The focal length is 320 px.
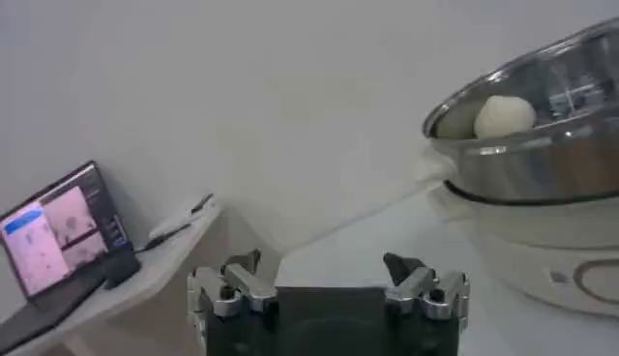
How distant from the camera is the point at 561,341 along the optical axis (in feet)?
1.063

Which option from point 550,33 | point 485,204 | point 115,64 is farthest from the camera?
point 115,64

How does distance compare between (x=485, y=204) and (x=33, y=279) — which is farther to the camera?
(x=33, y=279)

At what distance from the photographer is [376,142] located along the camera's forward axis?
73.5 cm

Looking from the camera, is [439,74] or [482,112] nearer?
[482,112]

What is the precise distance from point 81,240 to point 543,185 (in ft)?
3.180

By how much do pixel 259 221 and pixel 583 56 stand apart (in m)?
0.696

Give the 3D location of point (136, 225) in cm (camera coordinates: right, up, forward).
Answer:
(-47.5, -13.2, 88.4)

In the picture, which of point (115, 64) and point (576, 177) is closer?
point (576, 177)

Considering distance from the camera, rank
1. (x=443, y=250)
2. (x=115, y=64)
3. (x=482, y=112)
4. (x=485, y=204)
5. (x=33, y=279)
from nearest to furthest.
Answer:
1. (x=485, y=204)
2. (x=482, y=112)
3. (x=443, y=250)
4. (x=115, y=64)
5. (x=33, y=279)

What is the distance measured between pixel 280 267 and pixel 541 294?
0.564 meters

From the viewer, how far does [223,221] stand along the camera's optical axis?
0.846 m

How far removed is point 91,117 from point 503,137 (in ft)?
2.977

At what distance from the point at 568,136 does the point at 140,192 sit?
0.894 m

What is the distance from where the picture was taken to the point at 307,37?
68.0 cm

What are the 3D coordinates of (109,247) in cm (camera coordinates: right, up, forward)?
(-50.0, -17.4, 80.2)

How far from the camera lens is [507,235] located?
33.9 cm

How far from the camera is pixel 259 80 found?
2.375ft

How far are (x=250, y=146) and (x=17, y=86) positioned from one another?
0.623m

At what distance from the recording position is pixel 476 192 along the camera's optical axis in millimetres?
332

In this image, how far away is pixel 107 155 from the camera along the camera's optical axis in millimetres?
835

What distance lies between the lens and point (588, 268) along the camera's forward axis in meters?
0.294

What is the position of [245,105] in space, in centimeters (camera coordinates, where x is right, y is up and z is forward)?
(-14.6, 16.9, 74.7)
